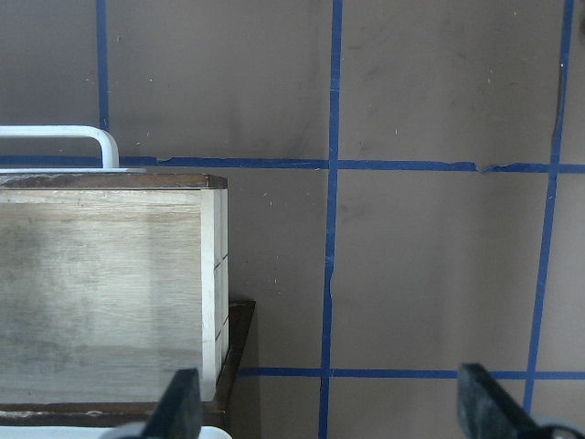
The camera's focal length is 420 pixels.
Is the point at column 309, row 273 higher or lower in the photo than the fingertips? Higher.
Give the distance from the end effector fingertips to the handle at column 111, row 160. 22.8 cm.
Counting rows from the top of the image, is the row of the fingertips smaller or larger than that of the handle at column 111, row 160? Larger.
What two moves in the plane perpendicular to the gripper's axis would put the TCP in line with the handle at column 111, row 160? Left: 14.5 cm and up: 8.6 cm.
